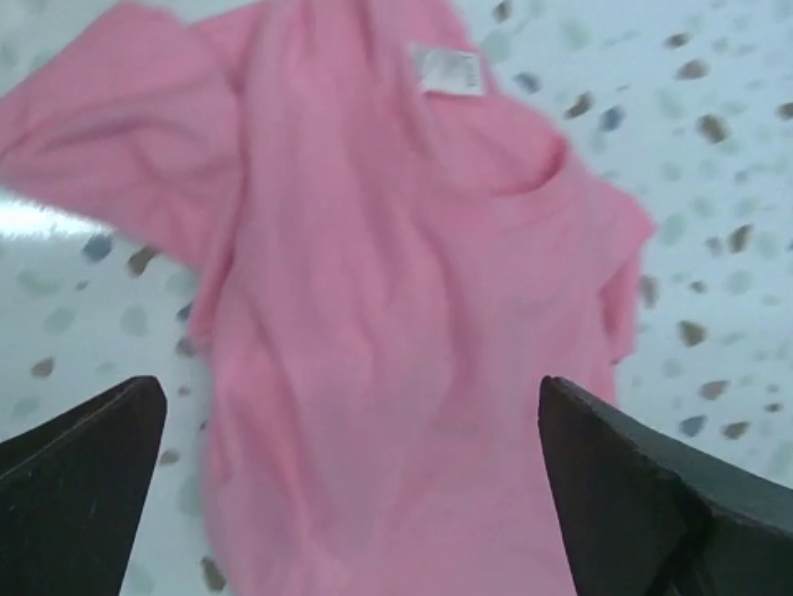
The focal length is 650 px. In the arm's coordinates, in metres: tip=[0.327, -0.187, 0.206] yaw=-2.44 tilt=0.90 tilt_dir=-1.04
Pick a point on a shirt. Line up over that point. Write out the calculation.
Shirt: at (390, 266)
Spot straight below the gripper: (289, 350)
Gap right in the picture ≈ 0.050 m
Gap up in the picture ≈ 0.041 m
Picture right, in the arm's axes = (cos(yaw), sin(yaw)) = (cos(-2.44), sin(-2.44)) = (-0.764, -0.645)
Picture up, in the arm's axes = (-sin(yaw), cos(yaw)) = (0.645, -0.764)
Move = gap right × picture right + gap up × picture up = 0.050 × (-0.764, -0.645) + 0.041 × (0.645, -0.764) = (-0.012, -0.064) m
Goal = tip + move = (0.327, -0.187) + (-0.012, -0.064) = (0.315, -0.251) m
Distance to move = √((-0.012)² + (-0.064)²) = 0.065 m
Lined up to begin with (within 0.02 m)? 0.065 ≥ 0.02, so no
